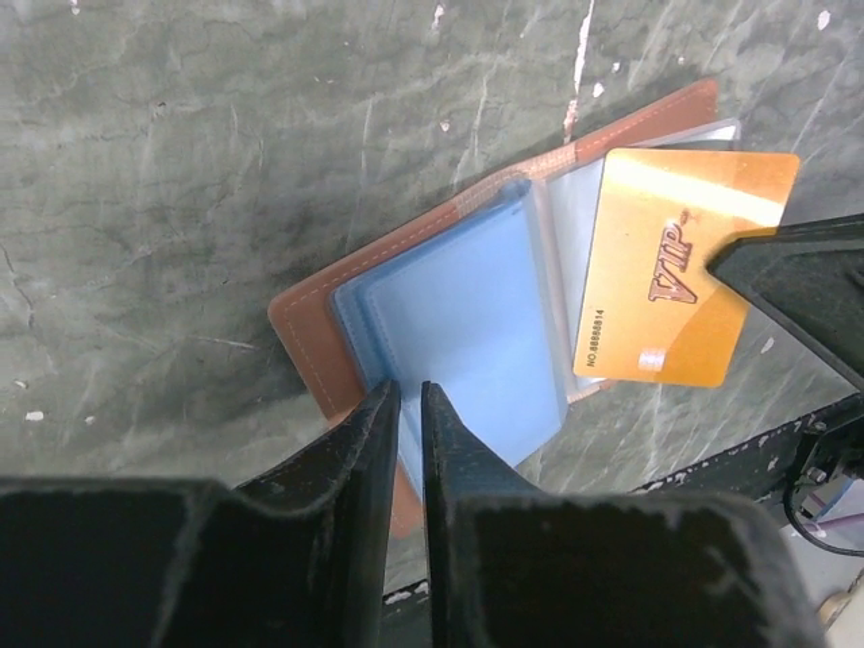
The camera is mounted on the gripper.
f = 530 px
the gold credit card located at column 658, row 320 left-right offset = right 3.1 inches
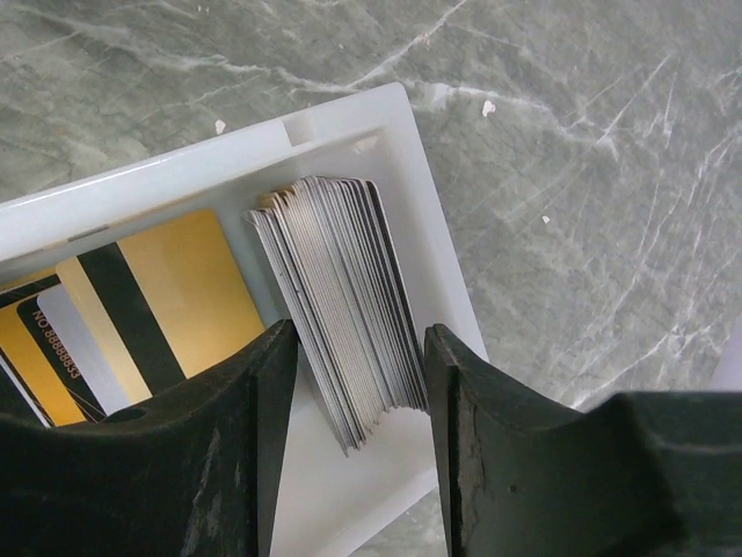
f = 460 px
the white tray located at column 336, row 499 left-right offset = left 0.6 inches
